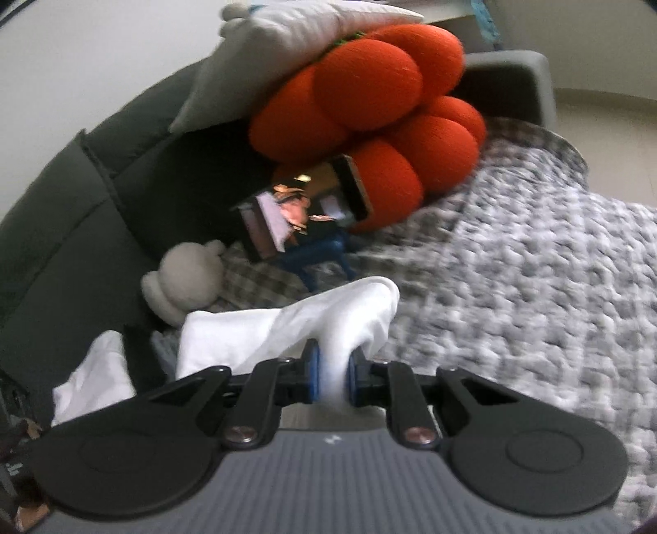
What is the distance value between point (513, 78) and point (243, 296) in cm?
56.1

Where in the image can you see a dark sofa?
(62, 214)

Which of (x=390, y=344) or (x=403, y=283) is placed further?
(x=403, y=283)

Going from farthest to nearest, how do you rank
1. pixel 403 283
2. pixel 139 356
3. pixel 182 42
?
pixel 182 42
pixel 139 356
pixel 403 283

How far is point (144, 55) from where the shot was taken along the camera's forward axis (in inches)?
23.06

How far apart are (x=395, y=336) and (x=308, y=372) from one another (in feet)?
0.621

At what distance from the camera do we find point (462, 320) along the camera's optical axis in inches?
9.30

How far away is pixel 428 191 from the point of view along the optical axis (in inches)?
14.47

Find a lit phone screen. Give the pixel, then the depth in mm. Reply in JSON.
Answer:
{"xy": [296, 214], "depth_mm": 343}

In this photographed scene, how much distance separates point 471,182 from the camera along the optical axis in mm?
361

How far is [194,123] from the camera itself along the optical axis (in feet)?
1.576

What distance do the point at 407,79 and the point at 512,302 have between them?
0.262m

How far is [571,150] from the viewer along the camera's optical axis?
0.374 metres

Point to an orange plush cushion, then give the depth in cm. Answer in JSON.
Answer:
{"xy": [370, 99], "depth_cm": 30.3}

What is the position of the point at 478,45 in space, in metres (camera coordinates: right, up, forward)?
(0.702, 1.087, 1.030)

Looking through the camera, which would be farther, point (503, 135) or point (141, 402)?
point (503, 135)

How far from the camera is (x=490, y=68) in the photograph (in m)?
0.375

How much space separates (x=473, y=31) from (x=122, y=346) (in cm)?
169.2

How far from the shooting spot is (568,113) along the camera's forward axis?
1.024 meters

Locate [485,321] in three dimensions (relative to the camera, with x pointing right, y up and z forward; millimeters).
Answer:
(125, -39, 222)

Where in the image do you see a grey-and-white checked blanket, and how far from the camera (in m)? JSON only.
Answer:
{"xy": [513, 255], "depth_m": 0.245}
